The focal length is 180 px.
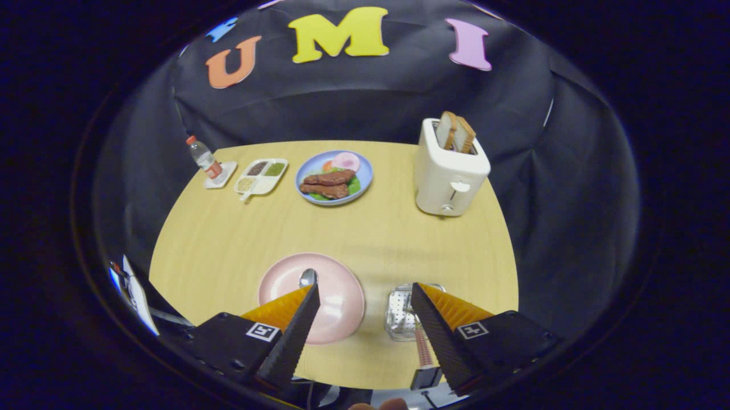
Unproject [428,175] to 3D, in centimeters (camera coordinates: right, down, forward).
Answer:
(11.2, -7.4, 33.7)

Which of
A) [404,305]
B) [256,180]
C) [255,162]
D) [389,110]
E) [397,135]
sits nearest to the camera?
[404,305]

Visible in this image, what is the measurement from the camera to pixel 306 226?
1.298ft

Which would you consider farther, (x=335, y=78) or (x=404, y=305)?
(x=335, y=78)

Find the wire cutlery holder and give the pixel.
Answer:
(401, 314)

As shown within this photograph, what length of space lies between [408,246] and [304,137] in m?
0.648

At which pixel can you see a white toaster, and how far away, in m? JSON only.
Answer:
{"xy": [450, 170], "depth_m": 0.296}

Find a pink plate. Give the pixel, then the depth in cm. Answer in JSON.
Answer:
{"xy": [336, 296], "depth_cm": 29.2}

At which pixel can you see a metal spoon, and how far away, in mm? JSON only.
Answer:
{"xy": [308, 277], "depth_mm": 308}

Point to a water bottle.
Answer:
(202,155)

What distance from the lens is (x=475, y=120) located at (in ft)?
1.871

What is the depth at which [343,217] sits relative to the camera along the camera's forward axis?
41.7 centimetres

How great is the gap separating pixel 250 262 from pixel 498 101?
1010 mm

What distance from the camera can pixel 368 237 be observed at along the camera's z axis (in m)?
0.381

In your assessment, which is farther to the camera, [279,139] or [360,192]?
[279,139]

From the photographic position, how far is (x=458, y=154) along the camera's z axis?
0.304 metres

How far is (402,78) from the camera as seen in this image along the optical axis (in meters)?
0.465

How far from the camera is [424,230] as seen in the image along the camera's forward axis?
0.394 meters

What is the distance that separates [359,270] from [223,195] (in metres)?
0.504

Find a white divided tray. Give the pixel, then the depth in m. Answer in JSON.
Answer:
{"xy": [261, 175], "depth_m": 0.475}

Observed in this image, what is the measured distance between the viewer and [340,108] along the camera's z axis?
0.579 m

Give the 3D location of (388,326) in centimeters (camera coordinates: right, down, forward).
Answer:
(3.0, 22.7, 24.9)

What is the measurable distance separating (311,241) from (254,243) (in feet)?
0.473
